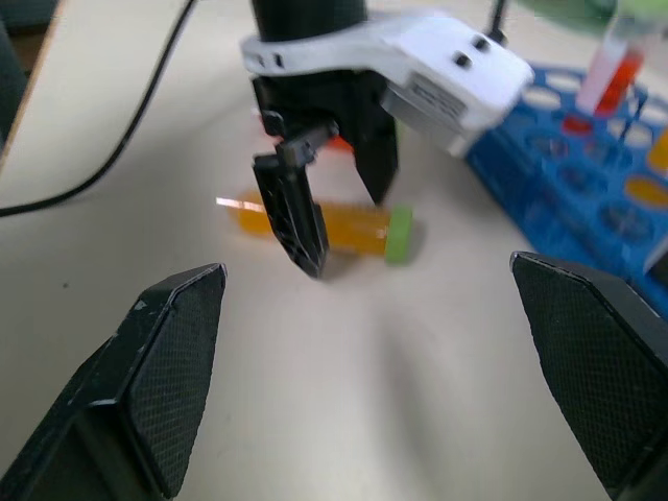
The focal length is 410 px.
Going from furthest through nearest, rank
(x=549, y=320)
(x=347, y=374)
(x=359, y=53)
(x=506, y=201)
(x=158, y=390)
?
1. (x=506, y=201)
2. (x=347, y=374)
3. (x=359, y=53)
4. (x=549, y=320)
5. (x=158, y=390)

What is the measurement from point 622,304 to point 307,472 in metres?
0.141

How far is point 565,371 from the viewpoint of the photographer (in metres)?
0.078

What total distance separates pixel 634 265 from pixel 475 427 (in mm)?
104

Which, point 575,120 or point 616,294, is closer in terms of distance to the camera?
point 616,294

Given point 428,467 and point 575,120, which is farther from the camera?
point 575,120

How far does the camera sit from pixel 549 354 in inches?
3.32

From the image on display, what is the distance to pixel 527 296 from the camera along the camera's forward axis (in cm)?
9.4

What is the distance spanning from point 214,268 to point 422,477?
13.0 cm

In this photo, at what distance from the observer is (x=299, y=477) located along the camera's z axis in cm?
16.5

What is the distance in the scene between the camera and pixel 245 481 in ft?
0.537

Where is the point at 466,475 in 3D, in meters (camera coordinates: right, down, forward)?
(0.056, 0.092, 0.166)

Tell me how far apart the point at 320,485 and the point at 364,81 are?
0.552ft

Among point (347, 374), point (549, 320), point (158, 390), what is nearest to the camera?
point (158, 390)

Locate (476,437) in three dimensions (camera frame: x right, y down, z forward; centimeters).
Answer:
(6.3, 8.1, 17.5)

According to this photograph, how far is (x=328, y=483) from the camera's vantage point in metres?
0.164

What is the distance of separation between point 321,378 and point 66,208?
0.197 meters

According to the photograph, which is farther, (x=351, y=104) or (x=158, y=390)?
(x=351, y=104)

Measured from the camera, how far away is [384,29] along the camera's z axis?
148mm

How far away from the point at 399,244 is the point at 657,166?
16.1cm

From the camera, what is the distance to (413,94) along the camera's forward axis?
5.99 inches

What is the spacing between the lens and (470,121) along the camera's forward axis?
0.471ft

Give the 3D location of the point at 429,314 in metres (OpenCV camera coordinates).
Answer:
(0.053, 0.034, 0.218)
